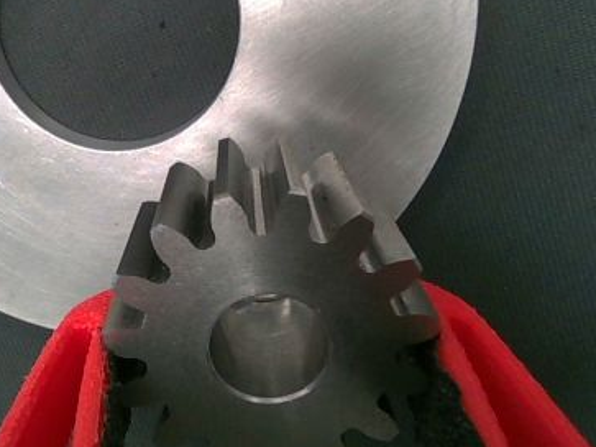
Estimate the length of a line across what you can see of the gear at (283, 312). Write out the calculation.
True size ≈ 3.6 cm
Endpoints: (120, 265), (403, 347)
Size in pixels = √((403 - 120)² + (347 - 265)²) = 295 px
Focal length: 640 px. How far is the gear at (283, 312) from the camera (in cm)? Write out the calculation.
Depth = focal length · true size / size in pixels = 640 · 3.6 / 295 = 7.8 cm
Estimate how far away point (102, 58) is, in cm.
12.8
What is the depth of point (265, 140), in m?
0.12
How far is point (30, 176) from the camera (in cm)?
12.9
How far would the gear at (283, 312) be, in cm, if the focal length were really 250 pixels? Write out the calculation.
Depth = focal length · true size / size in pixels = 250 · 3.6 / 295 = 3.1 cm
